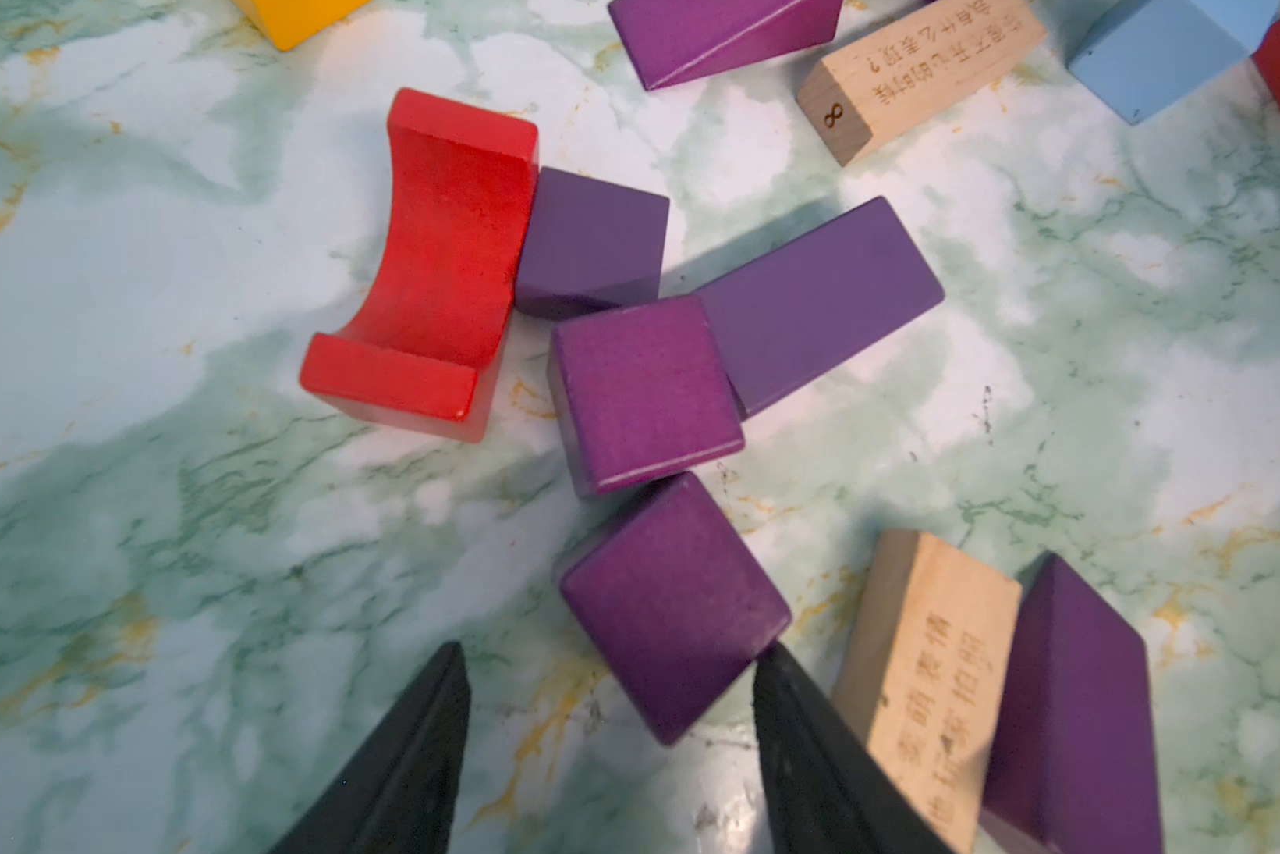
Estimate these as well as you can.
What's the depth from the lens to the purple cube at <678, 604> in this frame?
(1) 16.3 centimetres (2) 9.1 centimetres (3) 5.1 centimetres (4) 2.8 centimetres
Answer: 2
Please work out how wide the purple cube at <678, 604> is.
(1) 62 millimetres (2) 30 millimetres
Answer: 2
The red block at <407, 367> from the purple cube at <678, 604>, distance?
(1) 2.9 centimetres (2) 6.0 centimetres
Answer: 2
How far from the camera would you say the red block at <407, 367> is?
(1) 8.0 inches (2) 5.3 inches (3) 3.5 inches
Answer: 3
